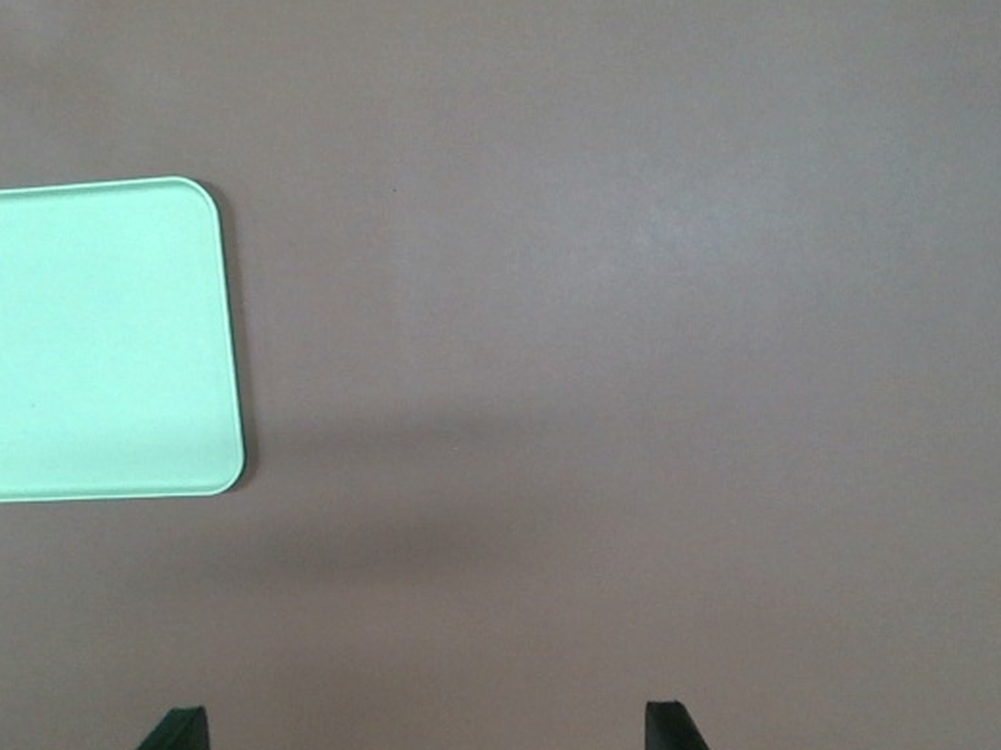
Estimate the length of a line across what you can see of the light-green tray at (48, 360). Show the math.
True size ≈ 26.8 cm
Edges: (41, 188), (52, 498)
Apparent size = √((52 - 41)² + (498 - 188)²) = 310 px
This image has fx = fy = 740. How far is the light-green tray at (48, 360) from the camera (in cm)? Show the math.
Depth = focal length × true size / apparent size = 740 × 26.8 / 310 = 64.0 cm
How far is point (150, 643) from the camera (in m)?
0.684
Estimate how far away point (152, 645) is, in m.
0.685
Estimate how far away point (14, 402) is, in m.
0.649
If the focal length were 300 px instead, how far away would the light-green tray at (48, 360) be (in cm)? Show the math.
Depth = focal length × true size / apparent size = 300 × 26.8 / 310 = 25.9 cm
